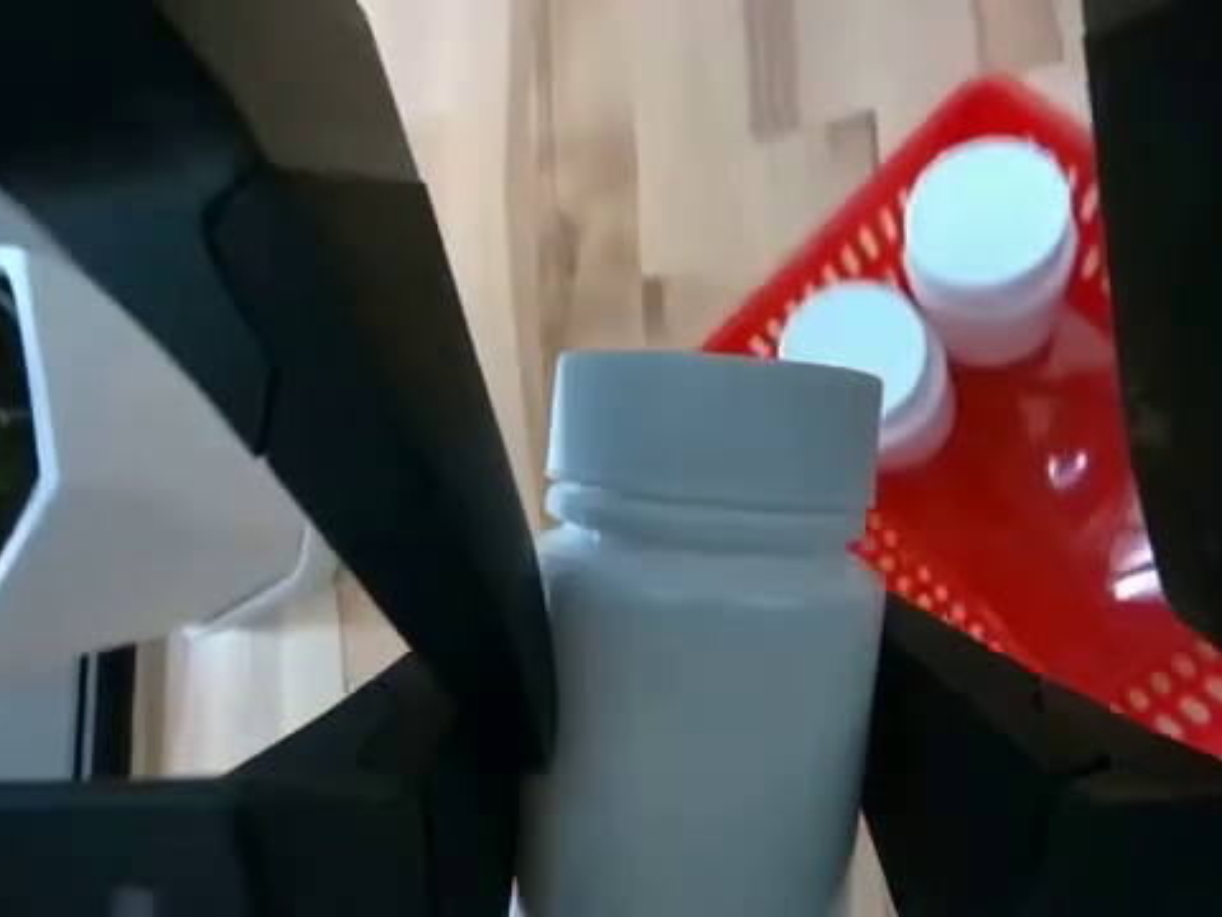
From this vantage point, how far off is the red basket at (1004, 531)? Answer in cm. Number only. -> 24.8
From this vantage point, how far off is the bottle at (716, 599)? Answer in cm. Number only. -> 8.1
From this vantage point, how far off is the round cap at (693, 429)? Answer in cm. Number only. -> 8.3
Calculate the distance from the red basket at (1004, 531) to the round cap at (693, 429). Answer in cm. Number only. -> 20.1
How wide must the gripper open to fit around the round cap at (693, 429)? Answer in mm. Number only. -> 15
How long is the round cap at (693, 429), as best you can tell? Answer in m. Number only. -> 0.035
